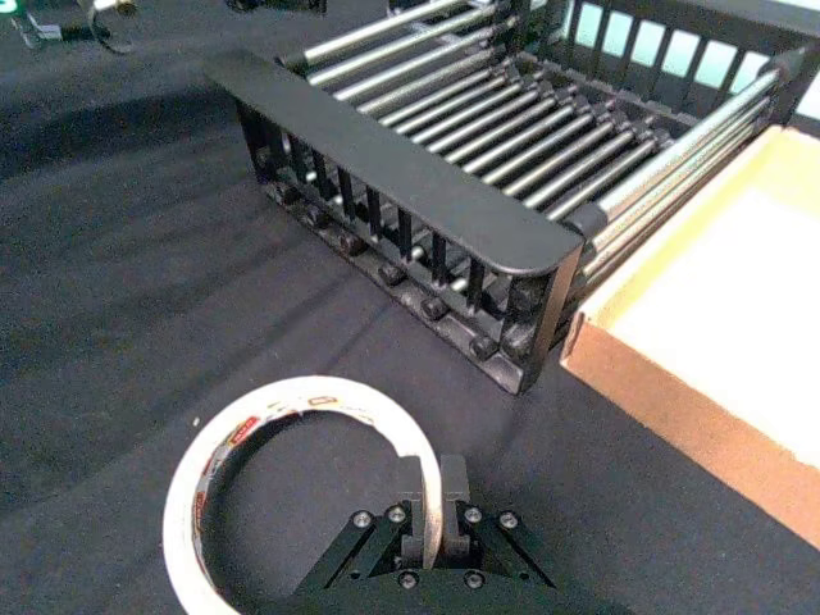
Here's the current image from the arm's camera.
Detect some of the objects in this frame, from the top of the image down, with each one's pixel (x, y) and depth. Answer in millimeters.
black metal dish rack: [487, 165]; 321 mm
cardboard box: [707, 335]; 244 mm

